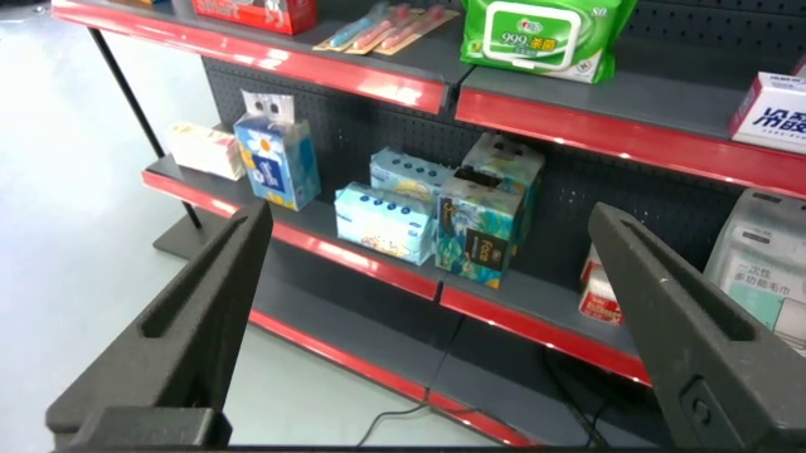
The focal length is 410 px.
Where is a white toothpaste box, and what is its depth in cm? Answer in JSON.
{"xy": [768, 123], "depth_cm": 41.5}
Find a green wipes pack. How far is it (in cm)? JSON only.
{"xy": [538, 37], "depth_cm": 51.4}
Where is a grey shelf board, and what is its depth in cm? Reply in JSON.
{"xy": [678, 87], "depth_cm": 52.8}
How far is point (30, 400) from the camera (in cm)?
113.9
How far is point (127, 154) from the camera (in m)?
1.867
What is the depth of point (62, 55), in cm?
249.0
